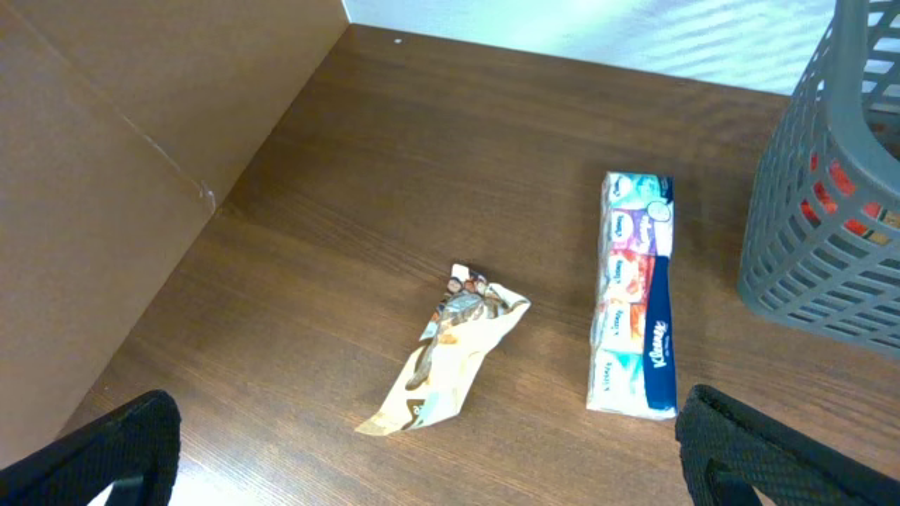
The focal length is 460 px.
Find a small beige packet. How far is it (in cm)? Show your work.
Position in the image: (480, 311)
Edges: (405, 429), (492, 284)
Size in the image = sqrt((492 - 405)^2 + (429 - 284)^2) = 169 px
Physical size ≈ 17.5 cm
Distance = focal length * physical size / size in the image = 460 * 17.5 / 169 = 47.6 cm
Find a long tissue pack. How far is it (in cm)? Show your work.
Position in the image: (633, 356)
Edges: (599, 294), (669, 298)
Size in the image = sqrt((669 - 599)^2 + (298 - 294)^2) = 70 px
Physical size ≈ 6.7 cm
Distance = focal length * physical size / size in the image = 460 * 6.7 / 70 = 44.0 cm
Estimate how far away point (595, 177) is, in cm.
59.9
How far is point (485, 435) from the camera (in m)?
0.478
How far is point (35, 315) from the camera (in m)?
0.487
